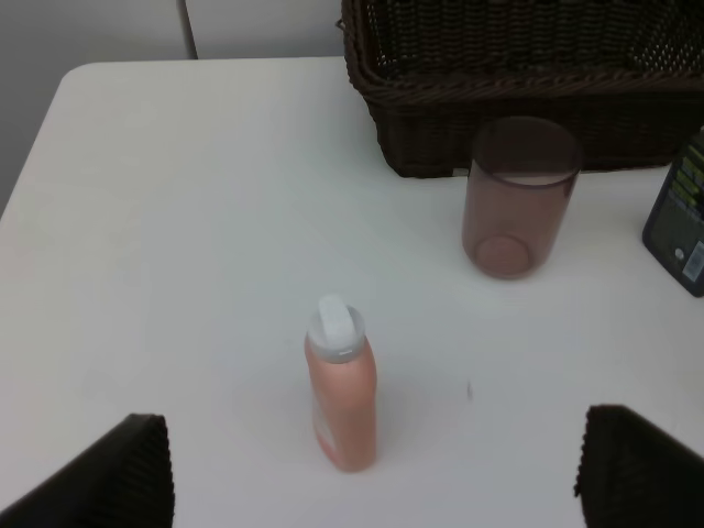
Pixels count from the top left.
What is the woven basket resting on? The white tabletop.
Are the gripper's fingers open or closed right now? The gripper is open, with its two fingers well apart.
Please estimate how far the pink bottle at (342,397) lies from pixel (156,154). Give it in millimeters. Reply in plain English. Close to 333 millimetres.
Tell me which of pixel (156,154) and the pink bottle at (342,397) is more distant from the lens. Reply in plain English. It would be pixel (156,154).
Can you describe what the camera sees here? A white tabletop holds several things, seen from above between two dark gripper fingers. A pinkish-orange bottle with a white and grey top stands near the middle, and a see-through brownish cup stands further back. Behind the cup is a dark woven basket, and a black object with yellowish-green markings is partly in view at the right edge.
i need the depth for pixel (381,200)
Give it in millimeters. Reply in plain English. Roughly 527 millimetres from the viewpoint.
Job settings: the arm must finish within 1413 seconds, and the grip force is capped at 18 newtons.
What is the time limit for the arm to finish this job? The arm must finish within 1413 seconds.
